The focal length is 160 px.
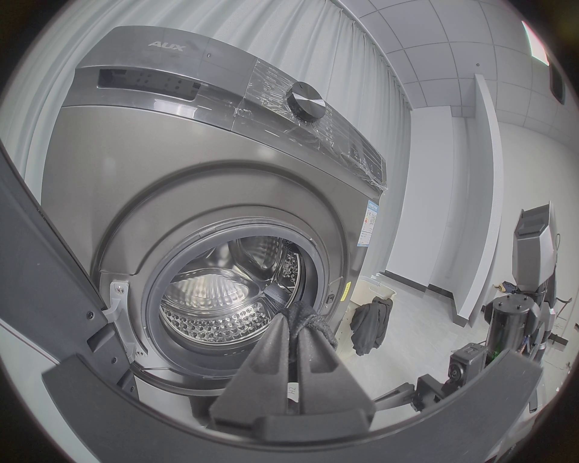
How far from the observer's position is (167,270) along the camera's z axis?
0.15 meters

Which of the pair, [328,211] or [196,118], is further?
[328,211]

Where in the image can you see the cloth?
(308,320)

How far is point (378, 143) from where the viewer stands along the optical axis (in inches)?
50.61

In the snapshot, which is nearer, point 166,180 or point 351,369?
point 166,180

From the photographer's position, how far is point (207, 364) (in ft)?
0.73

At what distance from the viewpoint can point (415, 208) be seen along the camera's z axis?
186.1 centimetres

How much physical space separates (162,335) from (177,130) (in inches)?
10.10

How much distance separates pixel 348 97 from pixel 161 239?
56.32 inches

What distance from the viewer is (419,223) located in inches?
71.55

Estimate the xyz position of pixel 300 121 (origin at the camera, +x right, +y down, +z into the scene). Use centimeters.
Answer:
(1.5, -14.6, 18.0)

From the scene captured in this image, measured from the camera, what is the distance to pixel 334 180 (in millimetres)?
252

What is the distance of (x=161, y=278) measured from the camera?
14.3cm

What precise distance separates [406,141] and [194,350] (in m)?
2.87

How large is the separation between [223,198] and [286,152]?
3.83 inches

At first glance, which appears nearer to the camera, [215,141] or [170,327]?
[215,141]

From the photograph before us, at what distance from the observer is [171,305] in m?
0.38

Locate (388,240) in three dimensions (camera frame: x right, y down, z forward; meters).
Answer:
(1.368, 0.132, 1.932)
